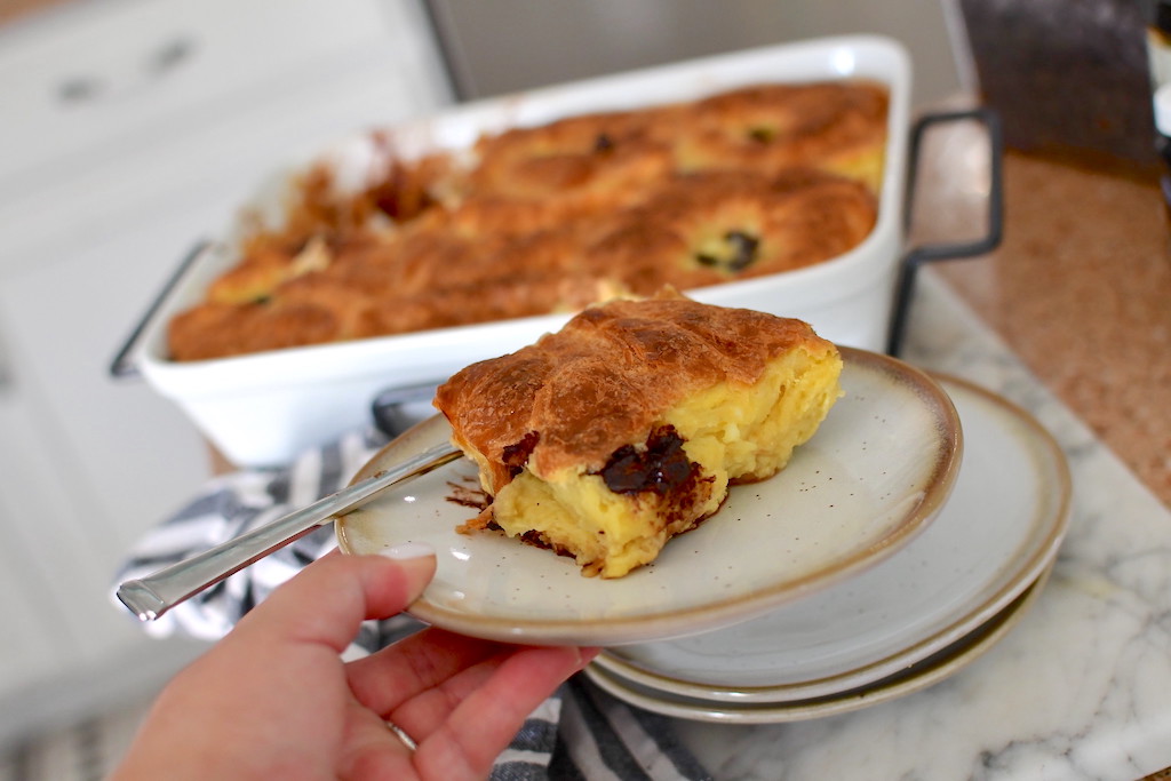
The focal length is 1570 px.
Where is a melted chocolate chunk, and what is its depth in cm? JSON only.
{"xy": [650, 465], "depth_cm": 46.8}
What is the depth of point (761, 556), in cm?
45.7
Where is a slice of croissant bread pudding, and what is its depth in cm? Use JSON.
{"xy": [635, 422], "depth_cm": 46.7}
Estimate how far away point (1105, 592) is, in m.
0.517
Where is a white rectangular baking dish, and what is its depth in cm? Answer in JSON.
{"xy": [351, 374], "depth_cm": 66.6}
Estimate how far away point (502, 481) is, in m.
0.487
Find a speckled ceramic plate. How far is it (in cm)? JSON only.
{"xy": [713, 559], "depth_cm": 46.1}
